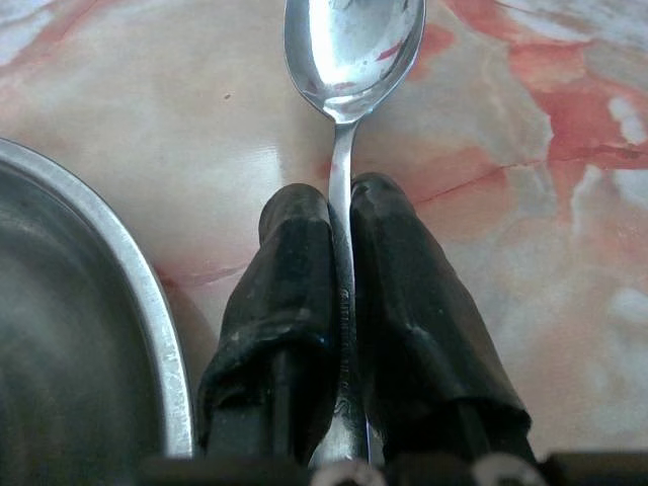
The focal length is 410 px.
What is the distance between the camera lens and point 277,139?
0.149 m

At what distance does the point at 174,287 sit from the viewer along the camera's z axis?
4.77 inches

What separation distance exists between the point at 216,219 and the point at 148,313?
58 millimetres

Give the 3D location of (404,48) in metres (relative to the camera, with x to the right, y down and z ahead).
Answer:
(0.024, -0.057, 0.120)

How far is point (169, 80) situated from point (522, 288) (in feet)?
0.491

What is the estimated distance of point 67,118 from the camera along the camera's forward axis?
0.498 feet

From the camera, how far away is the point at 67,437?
0.322 ft

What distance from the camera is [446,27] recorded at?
0.604 feet

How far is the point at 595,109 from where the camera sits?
0.534ft

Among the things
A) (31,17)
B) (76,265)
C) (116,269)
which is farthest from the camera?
(31,17)

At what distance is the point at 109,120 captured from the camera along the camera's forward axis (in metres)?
0.151

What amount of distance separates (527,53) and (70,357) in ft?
0.668

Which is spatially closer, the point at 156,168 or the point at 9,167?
the point at 9,167

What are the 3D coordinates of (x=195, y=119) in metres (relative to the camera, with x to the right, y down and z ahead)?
(-0.048, -0.045, 0.153)

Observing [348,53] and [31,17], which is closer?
[348,53]

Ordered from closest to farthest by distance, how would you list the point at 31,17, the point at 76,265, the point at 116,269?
the point at 116,269 → the point at 76,265 → the point at 31,17

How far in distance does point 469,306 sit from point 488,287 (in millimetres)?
63

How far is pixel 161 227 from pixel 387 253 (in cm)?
8.8

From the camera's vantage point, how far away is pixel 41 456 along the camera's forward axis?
0.318ft

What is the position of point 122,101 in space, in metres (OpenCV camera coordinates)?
(-0.077, -0.054, 0.156)

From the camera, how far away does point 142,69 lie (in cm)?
16.5

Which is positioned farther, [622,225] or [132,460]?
[622,225]

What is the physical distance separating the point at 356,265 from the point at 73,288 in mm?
78
